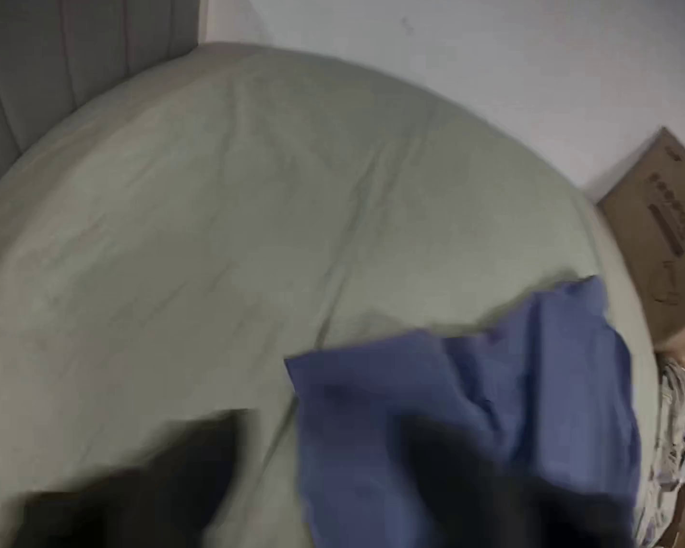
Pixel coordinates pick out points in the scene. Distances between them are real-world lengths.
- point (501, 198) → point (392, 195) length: 9.0 inches
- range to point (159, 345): 6.1 inches
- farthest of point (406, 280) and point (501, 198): point (501, 198)
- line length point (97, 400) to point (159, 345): 2.5 inches
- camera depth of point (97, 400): 4.7 inches
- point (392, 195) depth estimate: 12.0 inches
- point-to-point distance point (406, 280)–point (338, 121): 11.1 inches
